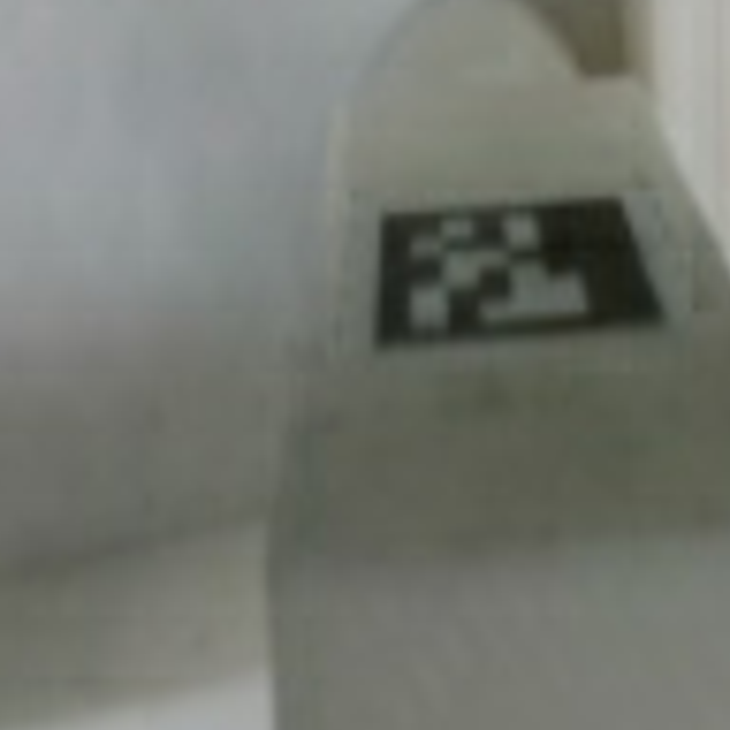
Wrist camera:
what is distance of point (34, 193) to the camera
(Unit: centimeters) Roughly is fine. Depth: 15 cm.
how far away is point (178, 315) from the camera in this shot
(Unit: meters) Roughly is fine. Roughly 0.16 m.
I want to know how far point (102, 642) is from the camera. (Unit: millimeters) I'd estimate 154 mm.
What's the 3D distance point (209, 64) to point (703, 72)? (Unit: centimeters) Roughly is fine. Approximately 6 cm.
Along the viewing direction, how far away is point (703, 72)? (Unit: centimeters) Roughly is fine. 12 cm from the camera.
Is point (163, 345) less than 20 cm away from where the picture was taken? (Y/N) Y.
